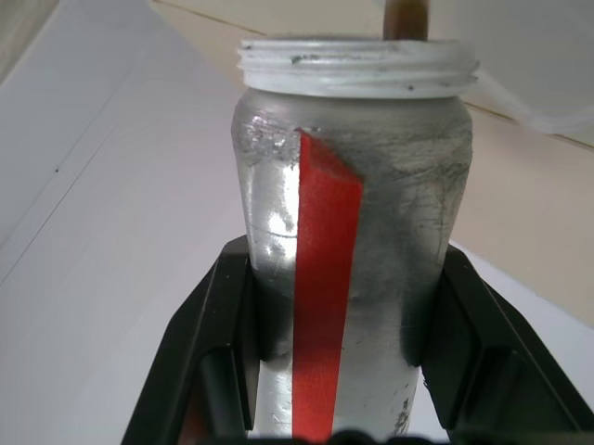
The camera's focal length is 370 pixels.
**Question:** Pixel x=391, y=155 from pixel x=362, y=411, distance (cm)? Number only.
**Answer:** 6.0

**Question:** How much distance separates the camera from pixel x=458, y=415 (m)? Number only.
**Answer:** 0.070

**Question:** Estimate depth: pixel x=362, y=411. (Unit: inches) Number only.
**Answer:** 3.3

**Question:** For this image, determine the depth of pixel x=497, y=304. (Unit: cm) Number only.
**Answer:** 6.7

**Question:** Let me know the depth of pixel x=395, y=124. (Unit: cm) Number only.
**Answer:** 5.6

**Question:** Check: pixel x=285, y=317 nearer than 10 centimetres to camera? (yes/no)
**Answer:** Yes.

